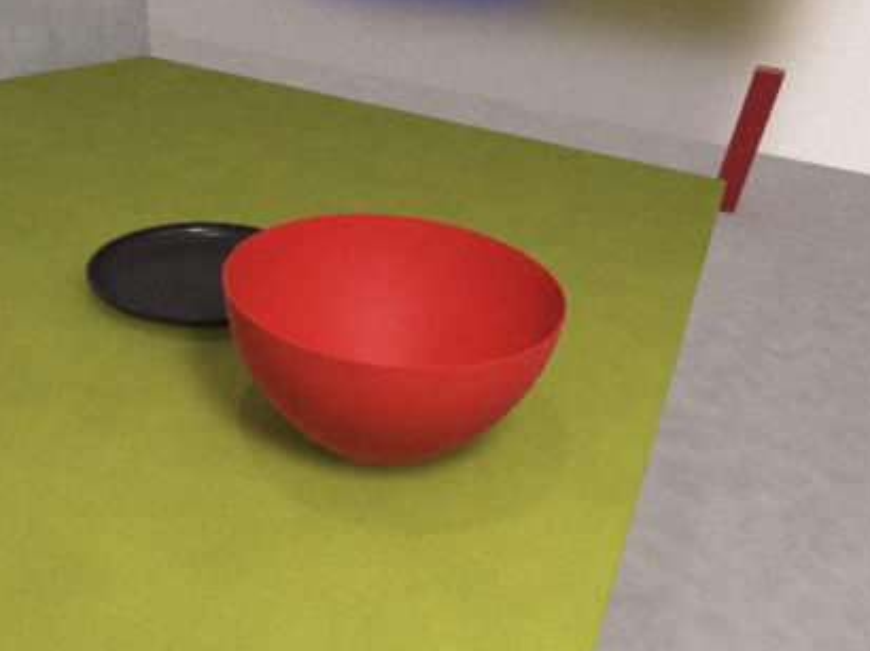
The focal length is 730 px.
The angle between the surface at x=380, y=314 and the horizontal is 57 deg.
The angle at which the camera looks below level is 29 deg.
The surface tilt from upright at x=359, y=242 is 9 deg.
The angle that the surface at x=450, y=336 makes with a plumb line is 34 deg.
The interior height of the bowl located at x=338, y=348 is 11 cm.
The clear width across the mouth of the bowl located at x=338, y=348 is 22 cm.
